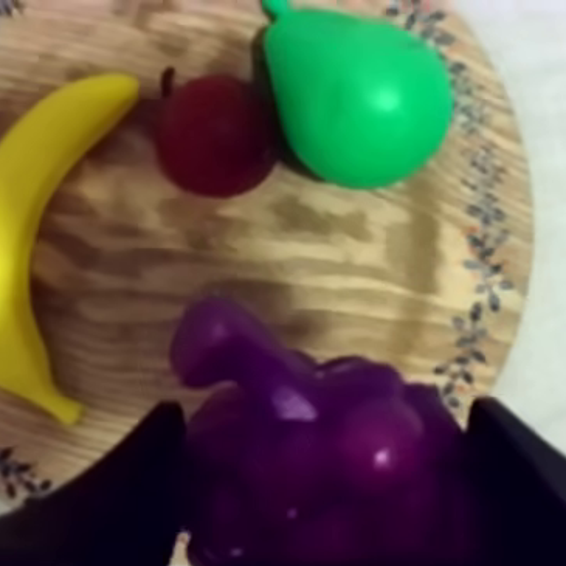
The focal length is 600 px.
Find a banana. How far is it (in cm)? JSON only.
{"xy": [67, 121], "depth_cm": 21.7}
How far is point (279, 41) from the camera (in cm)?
22.2
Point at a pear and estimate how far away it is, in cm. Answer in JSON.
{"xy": [360, 75], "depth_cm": 20.1}
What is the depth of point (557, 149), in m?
0.29
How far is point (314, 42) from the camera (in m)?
0.21
